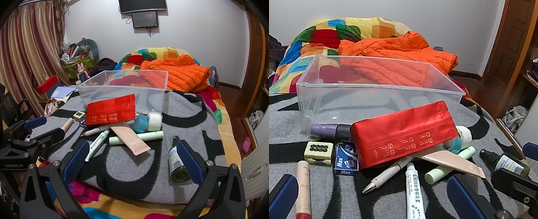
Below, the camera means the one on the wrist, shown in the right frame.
Relative to the camera, the white tube @ column 415, row 199 sits at a depth of 17.1 centimetres.
Measured in 3D, the distance from the purple bottle @ column 328, row 131 to the orange jacket @ column 397, row 46 is 60.1 centimetres.
Between the spot at column 390, row 56 and the pen @ column 387, row 174, the one that lies farther from the camera is the spot at column 390, row 56.
